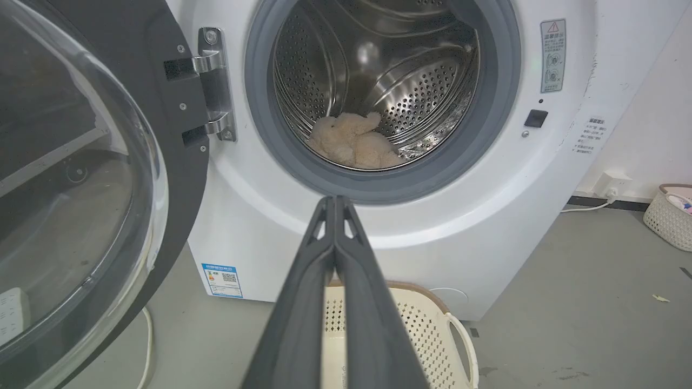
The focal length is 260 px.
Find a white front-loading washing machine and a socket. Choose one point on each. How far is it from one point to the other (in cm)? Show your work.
White front-loading washing machine: pixel (188, 87), depth ≈ 28.2 cm
Socket: pixel (613, 180), depth ≈ 92.7 cm
Difference in the image plane ≈ 118.2 cm
Depth difference = 92.7 - 28.2 = 64.5 cm
Distance = √(difference in the image plane² + depth difference²) = √(118.2² + 64.5²) = 134.7 cm
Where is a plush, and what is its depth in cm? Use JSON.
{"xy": [344, 141], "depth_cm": 57.3}
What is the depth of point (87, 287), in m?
0.250
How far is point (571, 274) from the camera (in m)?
0.737
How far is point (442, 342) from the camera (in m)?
0.457
